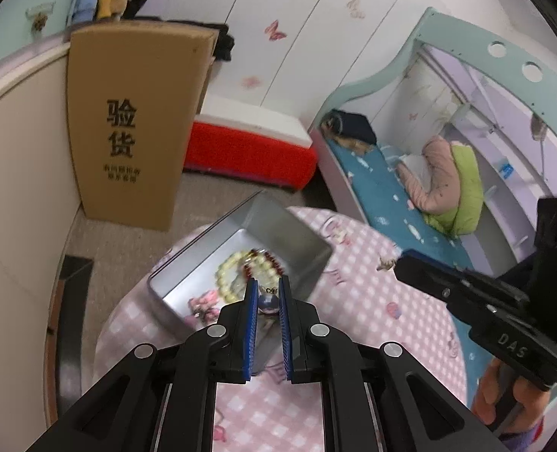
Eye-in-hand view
If you measured straight from the small bluish-purple bead at (269, 304) to point (312, 295) with a ruler, what would you get? (in metres) Just the number.
Answer: 0.155
Between point (278, 167) and point (314, 256), which is further from where the shot was taken?
Answer: point (278, 167)
What's the z-distance of the small bluish-purple bead at (269, 304) from the camera? (in metres) Just the number.
Answer: 0.116
Estimate the camera's range to point (310, 396). (in metres) Just the number.
Answer: 0.182
